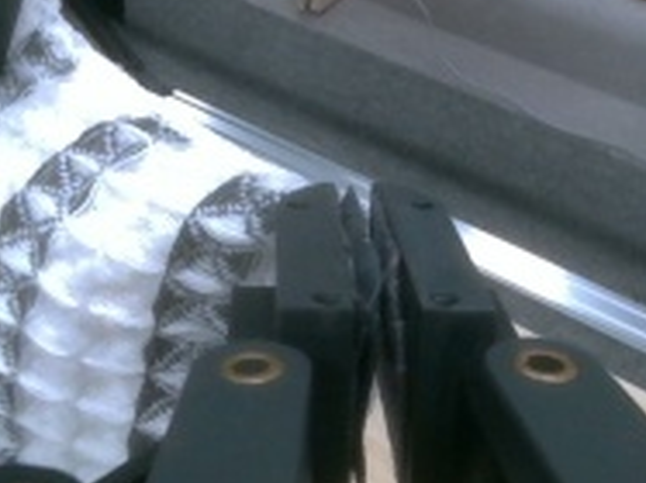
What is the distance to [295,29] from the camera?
5.718 ft

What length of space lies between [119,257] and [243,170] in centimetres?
2.4

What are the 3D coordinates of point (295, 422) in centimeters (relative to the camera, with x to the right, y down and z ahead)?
(-0.2, 1.5, 6.2)

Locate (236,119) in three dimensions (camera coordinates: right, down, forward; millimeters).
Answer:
(-180, -253, 1524)

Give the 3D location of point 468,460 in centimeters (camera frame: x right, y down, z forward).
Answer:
(1.5, 2.2, 7.9)

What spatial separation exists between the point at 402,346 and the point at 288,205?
0.101 feet

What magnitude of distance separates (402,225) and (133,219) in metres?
0.04

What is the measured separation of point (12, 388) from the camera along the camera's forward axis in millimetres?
116

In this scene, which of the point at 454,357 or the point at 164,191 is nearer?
the point at 454,357

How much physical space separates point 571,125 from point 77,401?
1.61 metres

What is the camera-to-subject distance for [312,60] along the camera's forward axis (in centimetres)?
167.0

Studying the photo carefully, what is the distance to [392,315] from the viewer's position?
8.6cm

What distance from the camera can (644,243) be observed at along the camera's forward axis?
4.589 ft

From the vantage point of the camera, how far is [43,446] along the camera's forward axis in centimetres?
11.9

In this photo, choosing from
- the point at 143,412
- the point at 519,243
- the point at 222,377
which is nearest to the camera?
the point at 222,377

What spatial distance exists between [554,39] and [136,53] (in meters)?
0.99

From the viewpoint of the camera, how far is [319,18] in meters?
1.78

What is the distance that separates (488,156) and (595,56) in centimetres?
48.0

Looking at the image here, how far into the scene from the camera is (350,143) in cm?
150.4

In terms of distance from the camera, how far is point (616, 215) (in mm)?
1440

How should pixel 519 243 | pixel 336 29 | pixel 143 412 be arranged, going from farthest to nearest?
pixel 336 29 > pixel 519 243 > pixel 143 412
